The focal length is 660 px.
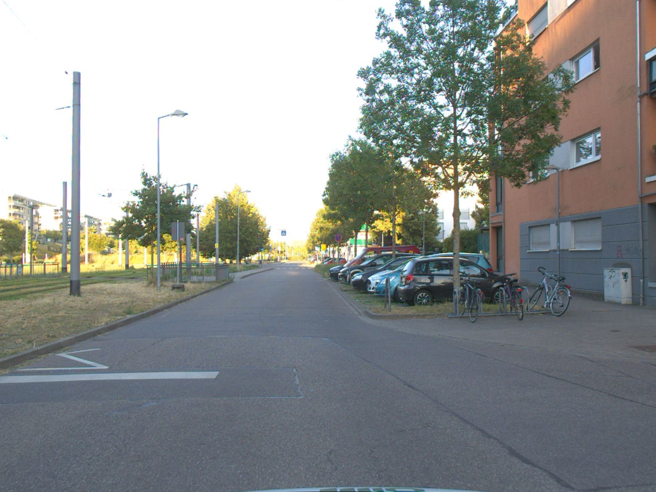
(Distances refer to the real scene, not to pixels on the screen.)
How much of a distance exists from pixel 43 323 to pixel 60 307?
413cm

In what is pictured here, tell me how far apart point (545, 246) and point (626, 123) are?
7.88 meters

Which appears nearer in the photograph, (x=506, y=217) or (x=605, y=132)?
(x=605, y=132)

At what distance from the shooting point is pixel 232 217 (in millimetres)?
76633

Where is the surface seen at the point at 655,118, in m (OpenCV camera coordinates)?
(9.25, -3.44, 18.56)

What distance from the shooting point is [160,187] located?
28.4 metres

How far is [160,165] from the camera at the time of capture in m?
28.5

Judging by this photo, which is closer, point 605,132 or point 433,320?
point 433,320

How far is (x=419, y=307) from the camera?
61.5ft

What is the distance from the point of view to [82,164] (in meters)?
23.6

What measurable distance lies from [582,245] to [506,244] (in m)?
8.28

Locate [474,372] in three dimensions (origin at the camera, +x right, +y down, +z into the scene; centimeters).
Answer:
(206, 168, 924)

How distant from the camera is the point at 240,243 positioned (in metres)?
76.5

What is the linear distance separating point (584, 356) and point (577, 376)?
2.05 m

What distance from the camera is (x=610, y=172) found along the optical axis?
2089 cm

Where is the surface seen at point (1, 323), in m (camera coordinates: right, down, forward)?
(-7.38, 1.67, 15.10)

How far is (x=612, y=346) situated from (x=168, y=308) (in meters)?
13.7

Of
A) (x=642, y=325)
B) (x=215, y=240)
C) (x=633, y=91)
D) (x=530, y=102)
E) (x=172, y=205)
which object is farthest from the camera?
(x=215, y=240)

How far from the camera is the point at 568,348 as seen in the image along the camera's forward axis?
11.9 m

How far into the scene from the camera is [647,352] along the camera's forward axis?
11224mm

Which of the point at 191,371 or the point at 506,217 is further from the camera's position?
the point at 506,217

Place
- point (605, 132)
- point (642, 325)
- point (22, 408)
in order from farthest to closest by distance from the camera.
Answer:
point (605, 132)
point (642, 325)
point (22, 408)

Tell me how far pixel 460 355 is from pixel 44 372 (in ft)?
20.8
